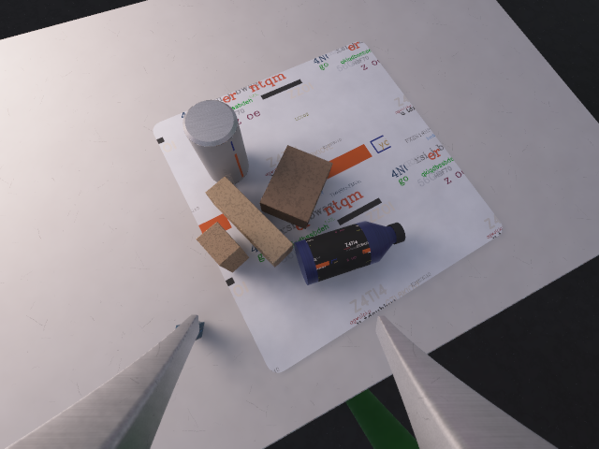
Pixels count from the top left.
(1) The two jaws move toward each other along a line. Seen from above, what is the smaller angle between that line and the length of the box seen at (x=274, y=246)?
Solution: 45°
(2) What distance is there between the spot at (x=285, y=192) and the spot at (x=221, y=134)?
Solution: 12 cm
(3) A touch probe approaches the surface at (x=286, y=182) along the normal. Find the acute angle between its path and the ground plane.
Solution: 90°
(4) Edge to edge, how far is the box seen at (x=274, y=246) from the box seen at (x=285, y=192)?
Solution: 1 cm
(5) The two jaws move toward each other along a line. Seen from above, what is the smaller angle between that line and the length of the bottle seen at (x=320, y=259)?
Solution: 19°
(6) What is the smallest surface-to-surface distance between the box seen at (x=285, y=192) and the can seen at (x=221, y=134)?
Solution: 5 cm
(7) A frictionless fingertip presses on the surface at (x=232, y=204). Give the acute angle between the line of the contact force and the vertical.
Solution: 0°
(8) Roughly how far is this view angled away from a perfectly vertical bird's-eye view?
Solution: 16°
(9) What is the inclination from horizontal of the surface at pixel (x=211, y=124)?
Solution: 0°
